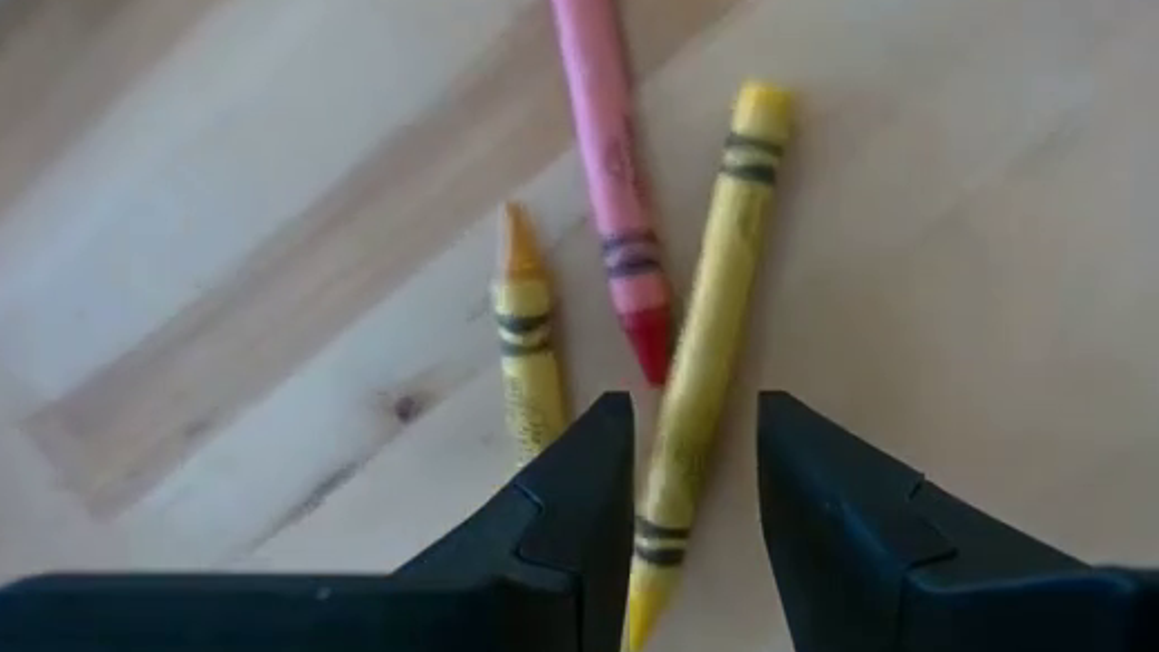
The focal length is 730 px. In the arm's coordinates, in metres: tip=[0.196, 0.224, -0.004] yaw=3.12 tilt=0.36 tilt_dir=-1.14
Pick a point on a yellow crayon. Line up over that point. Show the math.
Yellow crayon: pixel (702, 351)
Spot straight below the gripper: (703, 423)
Offset right in the image ≈ 0.001 m
Offset up in the image ≈ 0.012 m
Image right, in the arm's axes = (cos(yaw), sin(yaw)) = (cos(3.12), sin(3.12)) = (-1.000, 0.022)
Image up, in the arm's axes = (-sin(yaw), cos(yaw)) = (-0.022, -1.000)
Move = offset right · image right + offset up · image up = 0.001 · (-1.000, 0.022) + 0.012 · (-0.022, -1.000) = (-0.001, -0.012) m
New position = tip + move = (0.196, 0.224) + (-0.001, -0.012) = (0.195, 0.212) m
Length of the move = √((-0.001)² + (-0.012)²) = 0.012 m
Lined up before the move (within 0.02 m)? 0.012 < 0.02, so yes
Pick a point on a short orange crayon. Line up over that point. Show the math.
Short orange crayon: pixel (519, 331)
Spot straight below the gripper: (703, 423)
Offset right in the image ≈ -0.029 m
Offset up in the image ≈ 0.014 m
Image right, in the arm's axes = (cos(yaw), sin(yaw)) = (cos(3.12), sin(3.12)) = (-1.000, 0.022)
Image up, in the arm's axes = (-sin(yaw), cos(yaw)) = (-0.022, -1.000)
Move = offset right · image right + offset up · image up = -0.029 · (-1.000, 0.022) + 0.014 · (-0.022, -1.000) = (0.029, -0.015) m
New position = tip + move = (0.196, 0.224) + (0.029, -0.015) = (0.225, 0.209) m
Length of the move = √(0.029² + (-0.015)²) = 0.033 m
Lined up before the move (within 0.02 m)? 0.033 ≥ 0.02, so no
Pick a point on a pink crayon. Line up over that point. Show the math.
Pink crayon: pixel (601, 141)
Spot straight below the gripper: (703, 423)
Offset right in the image ≈ -0.015 m
Offset up in the image ≈ 0.045 m
Image right, in the arm's axes = (cos(yaw), sin(yaw)) = (cos(3.12), sin(3.12)) = (-1.000, 0.022)
Image up, in the arm's axes = (-sin(yaw), cos(yaw)) = (-0.022, -1.000)
Move = offset right · image right + offset up · image up = -0.015 · (-1.000, 0.022) + 0.045 · (-0.022, -1.000) = (0.014, -0.045) m
New position = tip + move = (0.196, 0.224) + (0.014, -0.045) = (0.210, 0.179) m
Length of the move = √(0.014² + (-0.045)²) = 0.047 m
Lined up before the move (within 0.02 m)? 0.047 ≥ 0.02, so no
